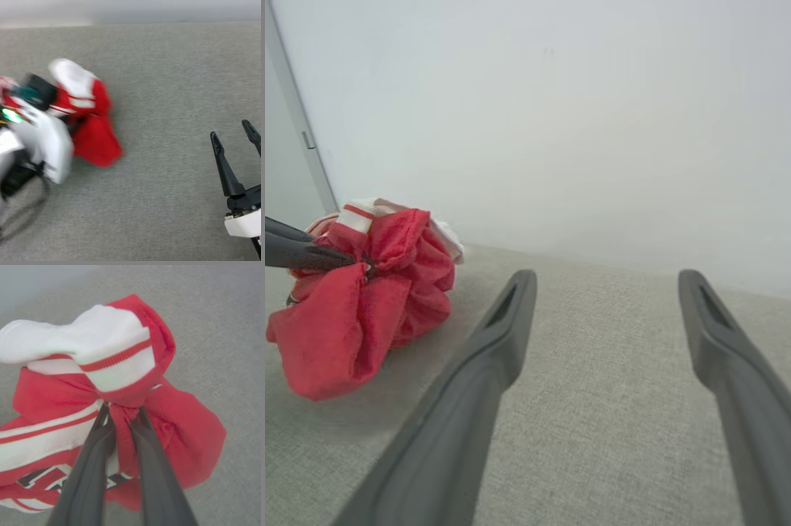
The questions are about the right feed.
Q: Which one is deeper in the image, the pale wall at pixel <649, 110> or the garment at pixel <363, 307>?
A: the pale wall
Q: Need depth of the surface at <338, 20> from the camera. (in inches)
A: 29.8 inches
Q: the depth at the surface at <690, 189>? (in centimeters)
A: 50.7 centimeters
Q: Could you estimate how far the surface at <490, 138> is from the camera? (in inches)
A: 26.4 inches
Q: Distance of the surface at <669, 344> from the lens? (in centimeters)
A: 27.8 centimeters
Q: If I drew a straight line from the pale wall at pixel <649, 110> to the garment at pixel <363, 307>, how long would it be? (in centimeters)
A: 44.8 centimeters
